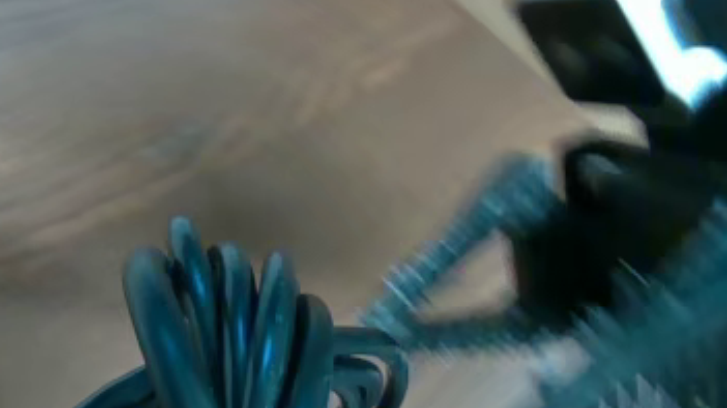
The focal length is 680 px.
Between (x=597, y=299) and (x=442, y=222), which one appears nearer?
(x=597, y=299)

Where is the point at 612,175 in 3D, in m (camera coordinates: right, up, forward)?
(0.074, 0.009, 0.215)

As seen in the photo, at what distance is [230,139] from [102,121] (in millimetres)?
113

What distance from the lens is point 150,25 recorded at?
24.93 inches

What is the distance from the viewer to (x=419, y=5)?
87.9 cm

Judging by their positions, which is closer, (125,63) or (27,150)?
(27,150)

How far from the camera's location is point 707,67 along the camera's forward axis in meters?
0.171

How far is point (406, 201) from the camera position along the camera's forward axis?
65.2 centimetres

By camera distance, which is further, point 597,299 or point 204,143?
point 204,143

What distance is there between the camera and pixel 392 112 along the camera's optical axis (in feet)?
2.370

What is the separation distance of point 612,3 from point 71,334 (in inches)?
15.24

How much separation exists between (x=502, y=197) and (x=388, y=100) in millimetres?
524

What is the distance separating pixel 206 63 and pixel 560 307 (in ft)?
1.609

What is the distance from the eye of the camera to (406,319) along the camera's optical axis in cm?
20.8

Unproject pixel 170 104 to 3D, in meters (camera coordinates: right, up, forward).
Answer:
(-0.173, 0.089, 0.586)

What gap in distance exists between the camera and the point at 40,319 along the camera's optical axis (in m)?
0.422

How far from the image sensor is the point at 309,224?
22.85 inches

